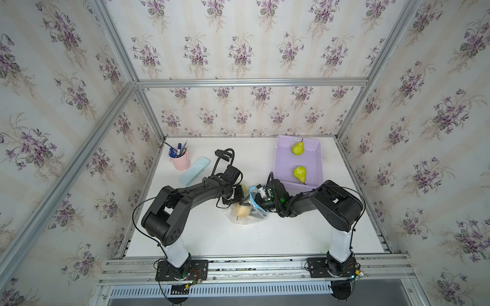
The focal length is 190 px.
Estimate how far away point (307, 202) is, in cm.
61.5
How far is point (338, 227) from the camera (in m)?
0.517
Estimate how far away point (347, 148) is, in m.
1.213
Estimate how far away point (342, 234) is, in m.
0.551
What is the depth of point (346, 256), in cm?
62.4
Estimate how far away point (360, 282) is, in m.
0.720
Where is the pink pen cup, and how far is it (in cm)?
(182, 162), 105.7 cm
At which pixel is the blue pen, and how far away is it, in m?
(179, 145), 1.016 m
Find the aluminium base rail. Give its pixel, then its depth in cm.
(283, 278), 73.3 cm
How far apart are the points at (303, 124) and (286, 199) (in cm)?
61.1
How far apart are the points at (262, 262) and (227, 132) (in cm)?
78.7
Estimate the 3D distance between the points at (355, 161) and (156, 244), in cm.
111.9
